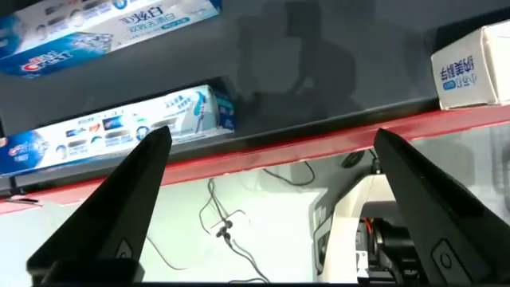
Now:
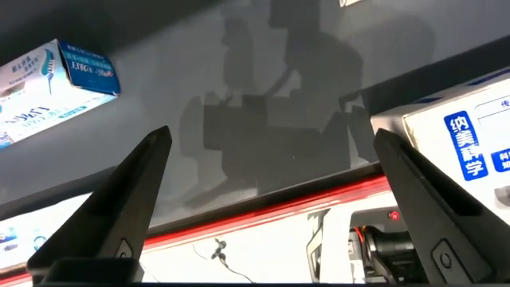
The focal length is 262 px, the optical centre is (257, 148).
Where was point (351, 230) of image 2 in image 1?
[361, 221]
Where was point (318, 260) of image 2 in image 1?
[322, 248]
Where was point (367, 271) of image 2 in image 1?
[371, 265]
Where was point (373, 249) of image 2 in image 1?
[380, 241]
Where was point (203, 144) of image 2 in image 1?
[298, 64]
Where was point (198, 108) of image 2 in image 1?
[297, 29]
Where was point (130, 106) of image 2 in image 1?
[230, 24]
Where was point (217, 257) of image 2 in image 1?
[222, 235]
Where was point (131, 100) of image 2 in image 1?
[232, 19]
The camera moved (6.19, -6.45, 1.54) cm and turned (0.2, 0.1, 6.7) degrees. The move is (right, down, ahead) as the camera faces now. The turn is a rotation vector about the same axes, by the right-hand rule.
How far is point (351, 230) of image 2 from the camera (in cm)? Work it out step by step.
Match in image 1: (361, 221)
Lens distortion: small
Without the rotation = (361, 221) rotated by (-0.2, -0.1, -6.7) degrees = (368, 209)
Disparity in y = 209 - 230 = -21 px
Pixels from centre = 209 - 148 = 61 px
Depth = (focal length · move down - pixels from centre · move ahead) / disparity = (262 · (-6.45) - 61 · 1.54) / (-21) = (-1689.9 - 93.94) / (-21) = -1783.84 / (-21) = 84.9 cm
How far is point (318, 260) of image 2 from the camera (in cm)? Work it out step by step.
Match in image 1: (322, 248)
Lens distortion: small
Without the rotation = (322, 248) rotated by (-0.2, -0.1, -6.7) degrees = (333, 241)
Disparity in y = 241 - 260 = -19 px
Pixels from centre = 241 - 148 = 93 px
Depth = (focal length · move down - pixels from centre · move ahead) / disparity = (262 · (-6.45) - 93 · 1.54) / (-19) = (-1689.9 - 143.22) / (-19) = -1833.12 / (-19) = 96.5 cm
